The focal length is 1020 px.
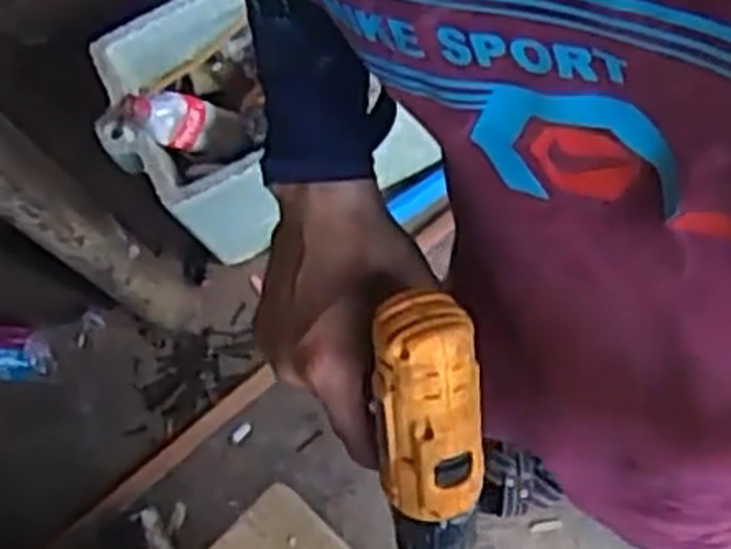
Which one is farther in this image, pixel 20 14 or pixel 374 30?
pixel 20 14

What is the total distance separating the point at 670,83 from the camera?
25.4cm

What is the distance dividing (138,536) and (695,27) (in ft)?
4.039

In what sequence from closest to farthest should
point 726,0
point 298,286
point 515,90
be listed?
point 726,0 → point 515,90 → point 298,286

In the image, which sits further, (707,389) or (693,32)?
(707,389)

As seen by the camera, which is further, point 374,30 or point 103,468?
point 103,468

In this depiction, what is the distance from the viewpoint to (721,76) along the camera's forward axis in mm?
237

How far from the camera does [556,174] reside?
332 millimetres

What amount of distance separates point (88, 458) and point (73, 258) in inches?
16.60

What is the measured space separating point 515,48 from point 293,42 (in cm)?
24.2

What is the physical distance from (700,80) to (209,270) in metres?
1.220

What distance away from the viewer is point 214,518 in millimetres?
1337

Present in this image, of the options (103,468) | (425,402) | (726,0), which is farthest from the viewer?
(103,468)

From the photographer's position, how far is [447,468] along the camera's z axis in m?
0.487

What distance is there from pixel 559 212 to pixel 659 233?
37mm

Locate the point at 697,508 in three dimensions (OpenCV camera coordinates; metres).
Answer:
(0.175, 0.123, 0.532)

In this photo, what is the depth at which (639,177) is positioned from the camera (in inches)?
12.33

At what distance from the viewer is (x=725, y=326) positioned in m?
0.343

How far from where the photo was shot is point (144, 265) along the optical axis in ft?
4.142

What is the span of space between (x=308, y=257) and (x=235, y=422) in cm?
88.7

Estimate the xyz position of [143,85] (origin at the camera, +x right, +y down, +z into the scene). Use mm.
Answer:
(-273, -232, 1272)

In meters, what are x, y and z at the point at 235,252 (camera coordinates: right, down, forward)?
(-0.170, -0.029, 1.348)

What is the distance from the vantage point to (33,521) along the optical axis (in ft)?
4.491
